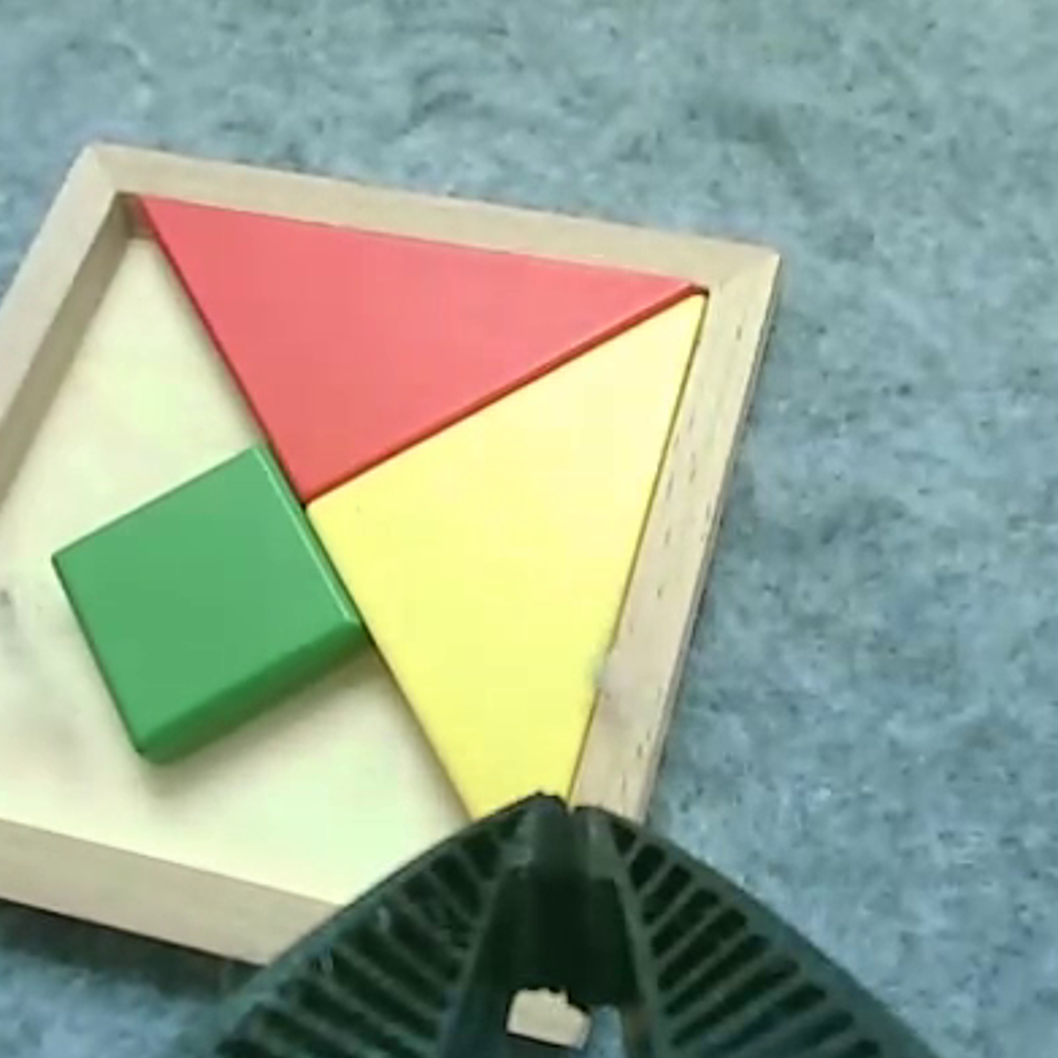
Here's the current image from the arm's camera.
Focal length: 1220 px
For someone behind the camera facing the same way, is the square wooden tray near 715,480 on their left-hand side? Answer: No
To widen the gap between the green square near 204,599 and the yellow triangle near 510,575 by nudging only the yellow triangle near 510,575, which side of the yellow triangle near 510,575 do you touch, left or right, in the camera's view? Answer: Left
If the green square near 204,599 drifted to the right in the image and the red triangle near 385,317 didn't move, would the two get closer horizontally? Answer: Yes
